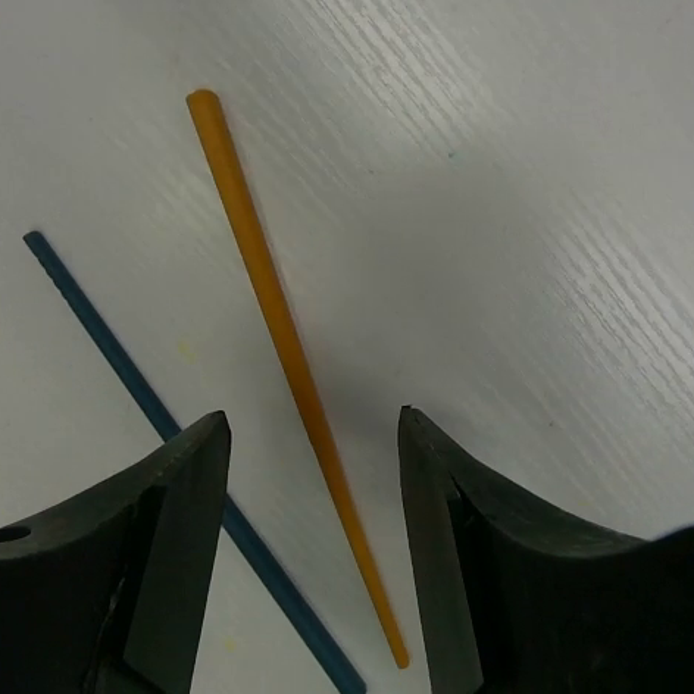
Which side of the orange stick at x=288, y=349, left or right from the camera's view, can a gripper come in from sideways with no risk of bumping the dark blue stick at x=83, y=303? Right.
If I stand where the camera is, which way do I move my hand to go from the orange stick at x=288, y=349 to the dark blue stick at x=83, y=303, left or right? Left.
